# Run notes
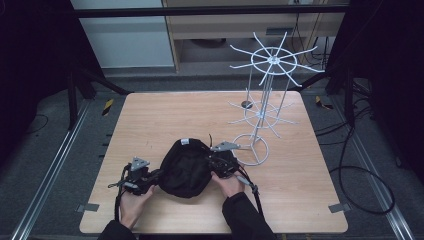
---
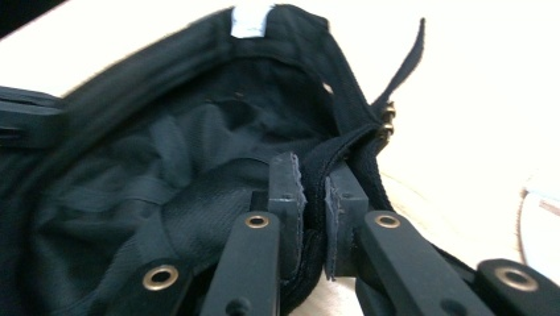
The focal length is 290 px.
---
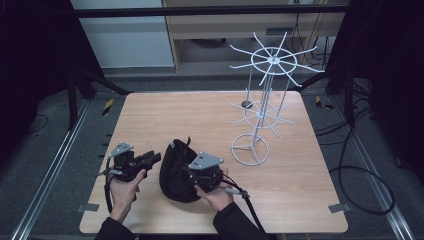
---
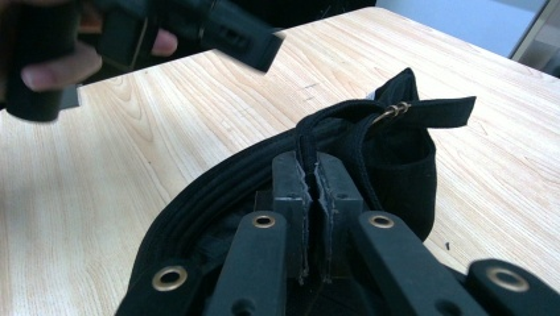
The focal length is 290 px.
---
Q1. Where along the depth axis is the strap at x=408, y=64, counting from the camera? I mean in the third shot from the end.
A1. 8.0 inches.

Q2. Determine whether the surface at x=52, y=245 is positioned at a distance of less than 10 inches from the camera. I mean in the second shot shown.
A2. Yes.

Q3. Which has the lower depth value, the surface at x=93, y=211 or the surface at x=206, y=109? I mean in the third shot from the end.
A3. The surface at x=93, y=211.

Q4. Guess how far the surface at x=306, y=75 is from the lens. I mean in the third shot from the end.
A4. 6.7 inches.

